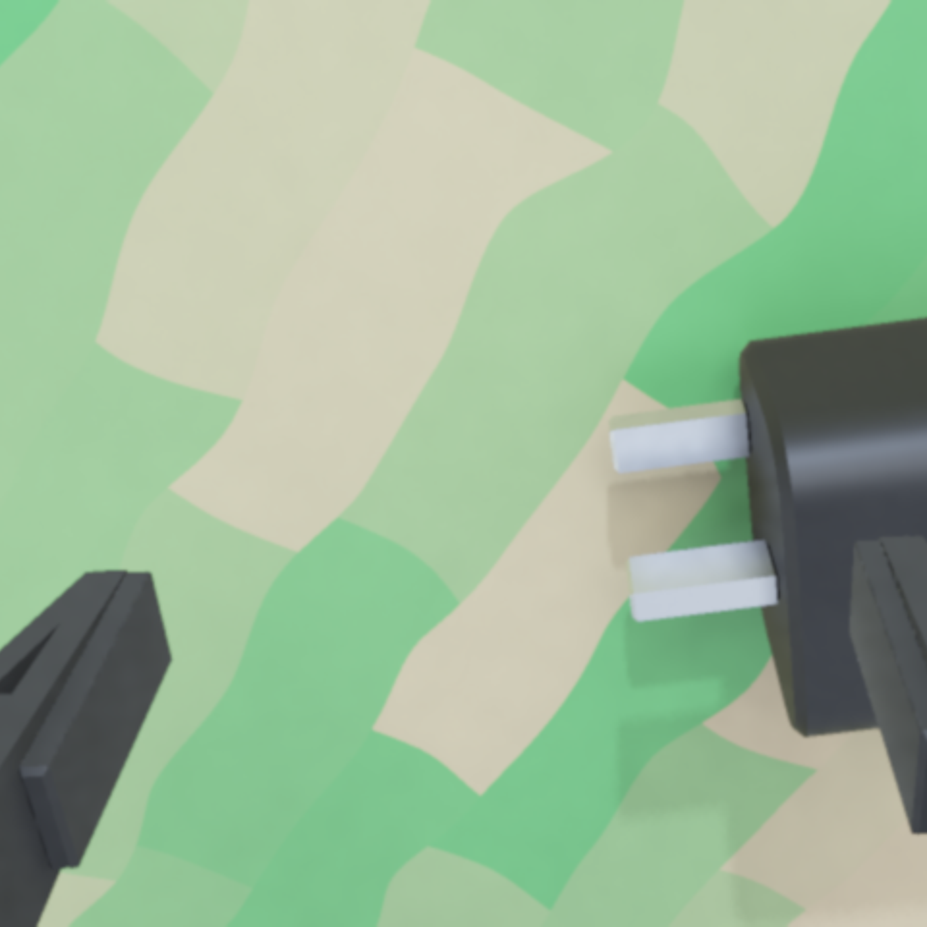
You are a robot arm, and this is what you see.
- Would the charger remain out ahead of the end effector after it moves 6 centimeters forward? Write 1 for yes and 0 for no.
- 0
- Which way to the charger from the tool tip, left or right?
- Right, I think.
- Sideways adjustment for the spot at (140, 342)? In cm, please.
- 5.1 centimeters to the left, approximately.
